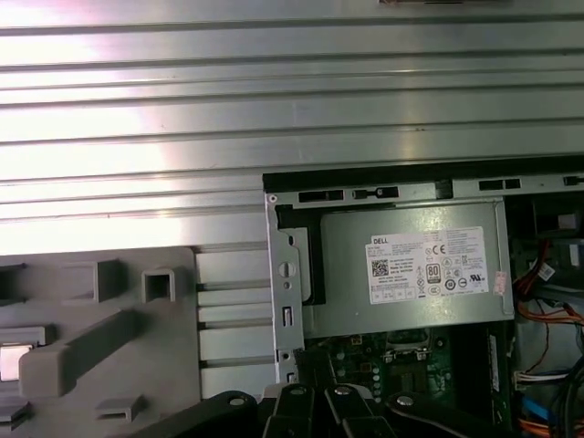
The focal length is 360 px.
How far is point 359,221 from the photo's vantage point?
0.741 ft

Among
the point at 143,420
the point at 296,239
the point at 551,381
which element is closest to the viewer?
the point at 296,239

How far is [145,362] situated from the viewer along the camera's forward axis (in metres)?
0.365

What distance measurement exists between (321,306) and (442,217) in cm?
9.5

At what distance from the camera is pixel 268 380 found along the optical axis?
375 mm

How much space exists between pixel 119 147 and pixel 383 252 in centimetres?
29.9

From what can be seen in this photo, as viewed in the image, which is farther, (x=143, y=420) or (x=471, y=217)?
(x=143, y=420)

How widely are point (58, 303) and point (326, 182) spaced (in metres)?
0.314

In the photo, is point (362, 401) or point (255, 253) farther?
point (255, 253)

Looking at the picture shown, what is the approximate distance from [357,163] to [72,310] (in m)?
0.331

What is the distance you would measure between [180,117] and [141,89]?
5.0 centimetres

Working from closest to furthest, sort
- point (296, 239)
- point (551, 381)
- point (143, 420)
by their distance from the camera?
point (296, 239) → point (551, 381) → point (143, 420)

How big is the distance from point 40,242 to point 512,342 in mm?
491

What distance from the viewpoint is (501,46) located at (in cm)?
40.2

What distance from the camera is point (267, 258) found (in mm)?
380

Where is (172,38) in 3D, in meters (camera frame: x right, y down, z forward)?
(-0.128, -0.198, 0.383)

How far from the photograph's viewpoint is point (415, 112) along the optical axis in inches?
15.52

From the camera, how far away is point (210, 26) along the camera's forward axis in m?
0.387

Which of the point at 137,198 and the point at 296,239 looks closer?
the point at 296,239

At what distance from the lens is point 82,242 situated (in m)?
0.371

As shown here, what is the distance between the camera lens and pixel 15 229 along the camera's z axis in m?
0.369

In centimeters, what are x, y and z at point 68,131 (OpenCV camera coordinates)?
(-23.4, -9.6, 37.5)

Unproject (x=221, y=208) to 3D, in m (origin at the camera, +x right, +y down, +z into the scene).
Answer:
(-0.075, -0.016, 0.380)
